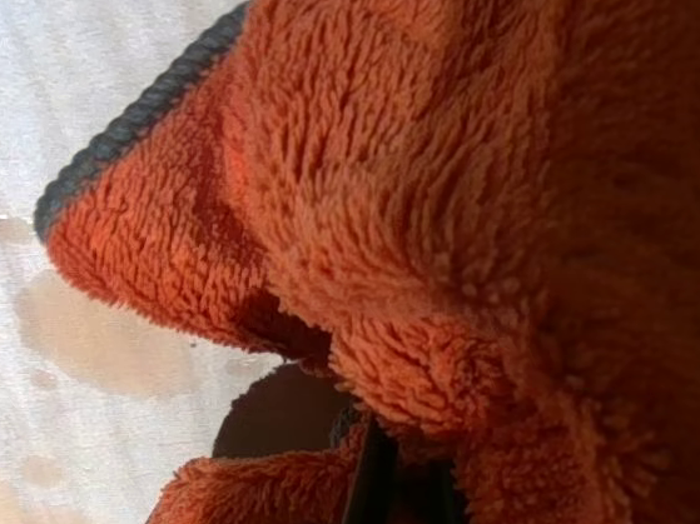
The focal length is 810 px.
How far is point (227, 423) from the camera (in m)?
0.156
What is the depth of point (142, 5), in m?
0.121
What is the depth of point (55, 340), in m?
0.148
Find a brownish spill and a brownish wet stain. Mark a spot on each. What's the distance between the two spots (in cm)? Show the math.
Brownish spill: pixel (4, 228), depth ~ 13.8 cm
Brownish wet stain: pixel (109, 349), depth ~ 15.0 cm
Gap across the image ~ 2.5 cm
Depth gap = 15.0 - 13.8 = 1.2 cm
Distance = sqrt(gap across the image**2 + depth gap**2) = sqrt(2.5**2 + 1.2**2) = 2.8 cm
